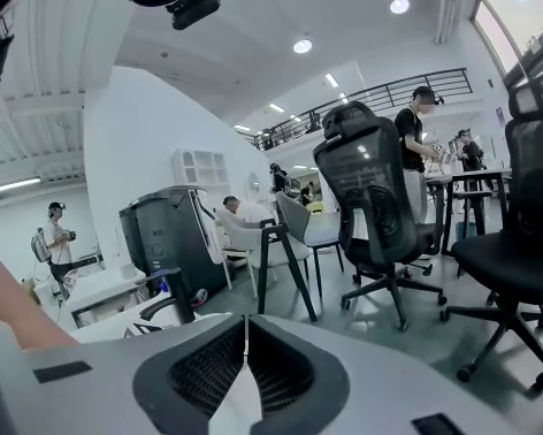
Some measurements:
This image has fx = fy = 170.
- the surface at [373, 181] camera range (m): 0.78
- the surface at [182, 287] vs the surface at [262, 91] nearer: surface at [182, 287]
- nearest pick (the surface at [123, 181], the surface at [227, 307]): surface at [227, 307]
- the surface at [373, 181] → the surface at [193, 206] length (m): 1.37
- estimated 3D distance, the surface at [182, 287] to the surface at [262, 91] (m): 7.28
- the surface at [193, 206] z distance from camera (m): 1.48
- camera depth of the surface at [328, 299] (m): 1.17
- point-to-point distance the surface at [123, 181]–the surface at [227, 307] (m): 2.21
